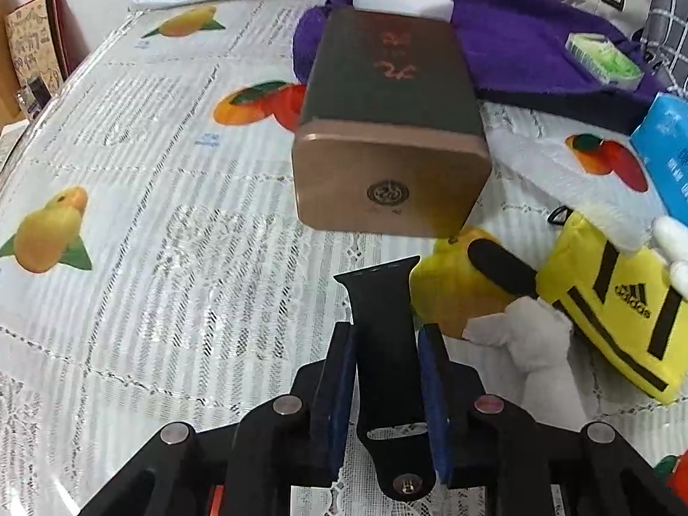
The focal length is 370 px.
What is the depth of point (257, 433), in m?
0.065
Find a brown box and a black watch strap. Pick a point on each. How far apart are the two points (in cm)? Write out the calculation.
Brown box: at (392, 123), depth: about 13.9 cm
Black watch strap: at (383, 304), depth: about 12.6 cm
Gap across the image: about 6.7 cm
Depth gap = 13.9 - 12.6 = 1.3 cm
Distance = sqrt(gap across the image^2 + depth gap^2) = sqrt(6.7^2 + 1.3^2) = 6.8 cm
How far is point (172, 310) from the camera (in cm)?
15.0
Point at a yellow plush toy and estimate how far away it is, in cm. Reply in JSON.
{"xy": [603, 298], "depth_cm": 15.0}
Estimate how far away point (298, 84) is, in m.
0.240
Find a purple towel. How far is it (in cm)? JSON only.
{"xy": [513, 32], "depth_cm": 32.7}
